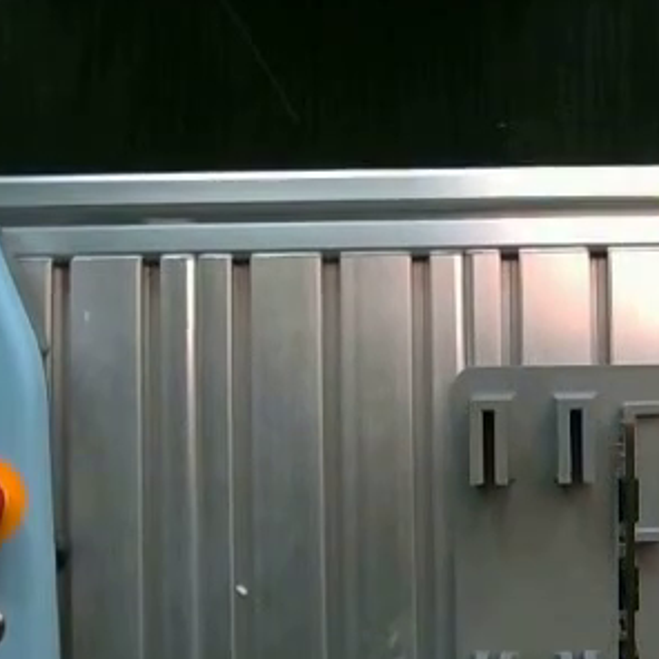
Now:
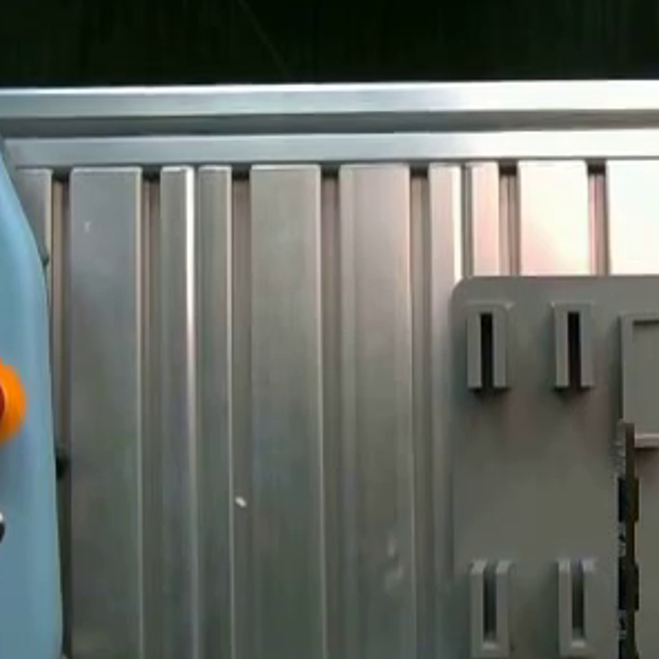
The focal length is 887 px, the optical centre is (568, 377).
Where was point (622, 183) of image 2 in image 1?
[624, 270]
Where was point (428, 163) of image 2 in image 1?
[429, 251]
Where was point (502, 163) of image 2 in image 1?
[503, 250]
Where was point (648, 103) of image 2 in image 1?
[651, 189]
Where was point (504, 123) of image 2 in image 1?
[505, 209]
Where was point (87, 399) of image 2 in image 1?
[88, 489]
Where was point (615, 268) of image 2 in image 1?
[617, 357]
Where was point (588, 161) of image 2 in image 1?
[590, 247]
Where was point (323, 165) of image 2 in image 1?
[324, 253]
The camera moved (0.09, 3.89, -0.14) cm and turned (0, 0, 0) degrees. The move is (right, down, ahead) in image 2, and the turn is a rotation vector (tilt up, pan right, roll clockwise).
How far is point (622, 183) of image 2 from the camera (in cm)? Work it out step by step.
Same point in image 1: (624, 270)
Lens distortion: small
Without the rotation = (624, 270) rotated by (0, 0, 0) degrees = (624, 270)
Disparity in y = 270 - 183 = 87 px
Pixels from centre = 270 - 377 = -107 px
Depth = (focal length * move down - pixels from centre * move ahead) / disparity = (887 * 3.89 - (-107) * (-0.14)) / 87 = (3450.43 - 14.98) / 87 = 3435.45 / 87 = 39.5 cm
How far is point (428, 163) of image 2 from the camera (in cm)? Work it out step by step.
Same point in image 1: (429, 251)
Lens distortion: small
Without the rotation = (429, 251) rotated by (0, 0, 0) degrees = (429, 251)
Disparity in y = 251 - 163 = 88 px
Pixels from centre = 251 - 377 = -126 px
Depth = (focal length * move down - pixels from centre * move ahead) / disparity = (887 * 3.89 - (-126) * (-0.14)) / 88 = (3450.43 - 17.64) / 88 = 3432.79 / 88 = 39.0 cm
